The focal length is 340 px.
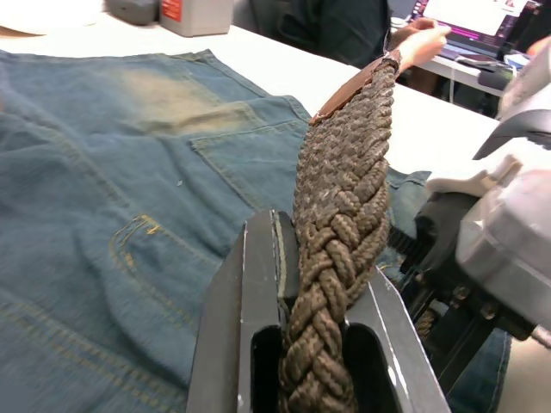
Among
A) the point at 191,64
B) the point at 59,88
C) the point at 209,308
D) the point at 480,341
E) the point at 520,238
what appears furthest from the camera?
the point at 191,64

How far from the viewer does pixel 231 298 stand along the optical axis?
63 millimetres

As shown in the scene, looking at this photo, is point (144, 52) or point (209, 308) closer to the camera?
point (209, 308)

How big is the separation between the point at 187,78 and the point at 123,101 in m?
0.119

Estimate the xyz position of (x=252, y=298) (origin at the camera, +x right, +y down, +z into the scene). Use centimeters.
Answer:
(-0.4, 1.7, 6.1)

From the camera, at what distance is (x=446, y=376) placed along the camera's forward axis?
0.127 m

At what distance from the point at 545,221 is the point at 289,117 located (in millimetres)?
369

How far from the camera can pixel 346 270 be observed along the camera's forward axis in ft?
0.198

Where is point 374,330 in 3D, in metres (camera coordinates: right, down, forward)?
(0.017, 0.022, 0.058)

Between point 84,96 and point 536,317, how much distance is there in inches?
16.93

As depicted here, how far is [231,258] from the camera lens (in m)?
0.071

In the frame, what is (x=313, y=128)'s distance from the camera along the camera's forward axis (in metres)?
0.097

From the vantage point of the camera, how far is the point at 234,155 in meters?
0.339

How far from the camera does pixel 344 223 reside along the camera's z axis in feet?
0.206

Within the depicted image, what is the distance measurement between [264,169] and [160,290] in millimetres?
166

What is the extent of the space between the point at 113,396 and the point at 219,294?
0.431ft

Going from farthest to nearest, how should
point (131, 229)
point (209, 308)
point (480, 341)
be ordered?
point (131, 229), point (480, 341), point (209, 308)

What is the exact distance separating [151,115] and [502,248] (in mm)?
356

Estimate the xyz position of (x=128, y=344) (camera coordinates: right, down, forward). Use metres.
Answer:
(-0.074, 0.071, 0.172)

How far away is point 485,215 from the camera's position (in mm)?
106

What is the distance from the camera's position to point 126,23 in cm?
64.5

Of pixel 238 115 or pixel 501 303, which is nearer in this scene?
pixel 501 303

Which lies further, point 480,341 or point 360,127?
point 480,341
